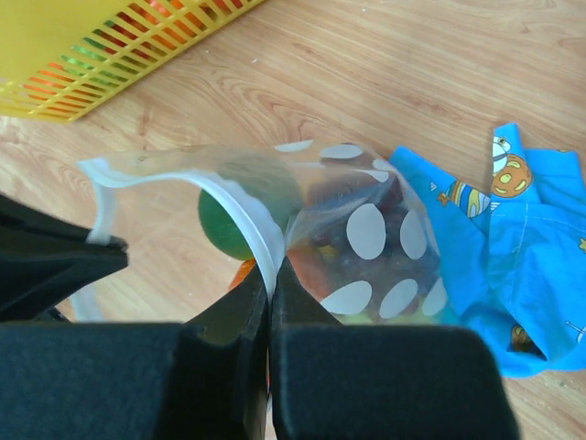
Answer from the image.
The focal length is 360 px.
Input: Please estimate how far the spot at pixel (119, 124) lies from the spot at pixel (537, 243). In centimeters, please.
Output: 46.9
Input: Need depth of the spot at pixel (494, 303) from the camera. In centimeters, please.
Output: 29.5
Input: What is the distance between the camera and the spot at pixel (307, 370) in centimeters?
Output: 3.1
Input: At what distance from the camera does the spot at pixel (119, 124) appear in centimeters?
Output: 45.6
Input: Which is closer: the spot at pixel (406, 53), the spot at pixel (537, 243)?
Output: spot at pixel (537, 243)
Input: Estimate how far from the lens the spot at pixel (21, 143) is. In centimeters, please.
Output: 51.4
Input: What's the distance from my viewpoint to the spot at pixel (141, 223) in centimeters?
Output: 44.2
Input: how far apart the spot at pixel (21, 143) and the spot at pixel (307, 370)
In centimeters, please.
Output: 63.6
